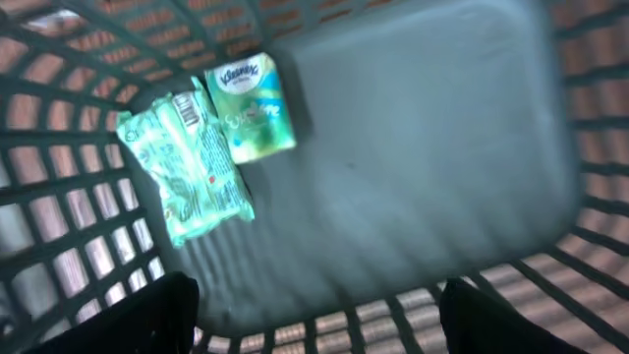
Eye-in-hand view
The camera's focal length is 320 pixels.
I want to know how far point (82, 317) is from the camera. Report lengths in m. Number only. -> 0.190
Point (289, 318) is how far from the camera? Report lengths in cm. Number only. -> 28.6
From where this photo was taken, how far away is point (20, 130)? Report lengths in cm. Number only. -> 18.0
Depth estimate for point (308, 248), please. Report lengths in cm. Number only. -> 28.4
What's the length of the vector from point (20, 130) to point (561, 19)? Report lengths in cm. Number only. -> 36.6
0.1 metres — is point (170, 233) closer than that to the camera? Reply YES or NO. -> NO.
